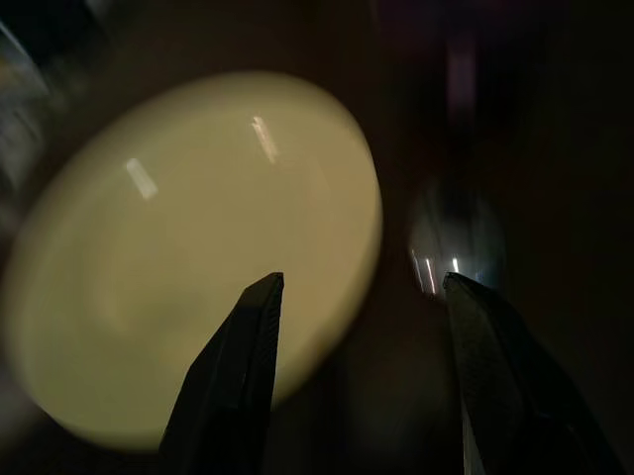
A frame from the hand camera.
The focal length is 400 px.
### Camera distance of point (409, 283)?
15.4cm.

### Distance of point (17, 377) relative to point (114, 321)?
5.3cm.

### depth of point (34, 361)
18.3cm.

